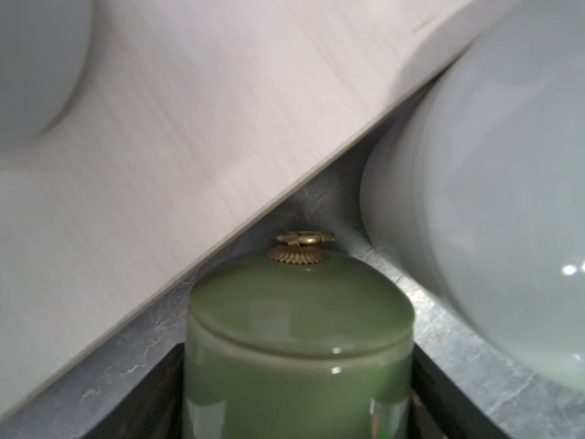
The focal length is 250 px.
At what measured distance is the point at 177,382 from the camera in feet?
0.26

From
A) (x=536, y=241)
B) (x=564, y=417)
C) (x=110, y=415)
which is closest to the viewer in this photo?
(x=536, y=241)

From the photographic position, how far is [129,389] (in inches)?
5.50

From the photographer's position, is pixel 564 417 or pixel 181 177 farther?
pixel 564 417

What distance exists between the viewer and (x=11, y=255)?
0.07 metres

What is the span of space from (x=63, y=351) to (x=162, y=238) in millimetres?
45

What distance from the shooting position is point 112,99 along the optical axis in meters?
0.06

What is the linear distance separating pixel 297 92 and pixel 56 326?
9.2cm

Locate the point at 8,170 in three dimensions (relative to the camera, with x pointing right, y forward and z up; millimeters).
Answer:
(-81, 68, 13)

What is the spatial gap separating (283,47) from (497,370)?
0.16m

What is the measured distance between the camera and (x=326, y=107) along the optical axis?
61 millimetres

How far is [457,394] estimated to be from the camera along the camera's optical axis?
6.9 centimetres

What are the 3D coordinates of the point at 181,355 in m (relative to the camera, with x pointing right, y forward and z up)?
(-0.039, 0.086, -0.045)

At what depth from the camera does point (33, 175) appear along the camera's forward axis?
0.07m

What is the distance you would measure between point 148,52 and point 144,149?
2.3 centimetres

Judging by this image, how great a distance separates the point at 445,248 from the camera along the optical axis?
0.157 ft

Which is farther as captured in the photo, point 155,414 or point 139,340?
point 139,340
